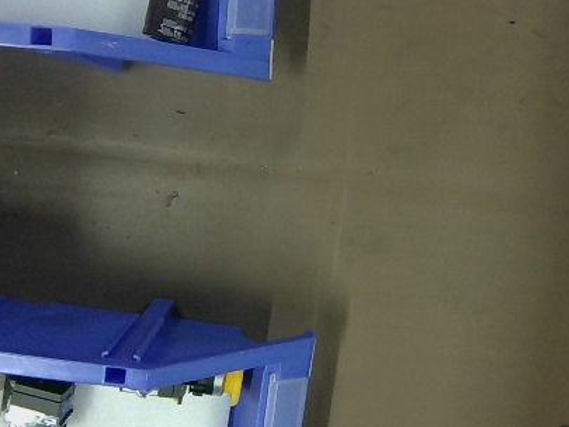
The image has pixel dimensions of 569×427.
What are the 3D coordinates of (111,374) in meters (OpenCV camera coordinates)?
(-0.089, 0.083, 0.341)

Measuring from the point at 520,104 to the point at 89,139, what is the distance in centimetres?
30.6

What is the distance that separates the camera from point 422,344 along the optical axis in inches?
18.96

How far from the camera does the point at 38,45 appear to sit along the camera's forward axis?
1.063 feet

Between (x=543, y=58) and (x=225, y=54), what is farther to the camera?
(x=543, y=58)

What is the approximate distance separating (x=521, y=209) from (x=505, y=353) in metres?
0.109

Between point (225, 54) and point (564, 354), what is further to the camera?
point (564, 354)

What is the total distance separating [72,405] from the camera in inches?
18.01

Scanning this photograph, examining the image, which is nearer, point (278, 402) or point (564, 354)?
point (278, 402)

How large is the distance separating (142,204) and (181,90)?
0.281ft

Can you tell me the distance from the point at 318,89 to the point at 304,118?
0.023 metres

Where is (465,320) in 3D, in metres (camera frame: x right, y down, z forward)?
(0.135, 0.080, 0.479)

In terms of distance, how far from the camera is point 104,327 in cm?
42.1

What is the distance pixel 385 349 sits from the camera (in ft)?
1.582

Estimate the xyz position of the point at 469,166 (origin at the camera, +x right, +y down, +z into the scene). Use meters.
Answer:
(0.134, -0.034, 0.463)

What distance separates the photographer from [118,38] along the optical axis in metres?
0.338

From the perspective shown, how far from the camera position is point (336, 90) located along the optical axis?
45.6 cm

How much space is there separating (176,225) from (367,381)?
0.601ft

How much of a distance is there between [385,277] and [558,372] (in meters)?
0.152

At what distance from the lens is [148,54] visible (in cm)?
35.1

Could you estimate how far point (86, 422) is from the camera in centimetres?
46.5
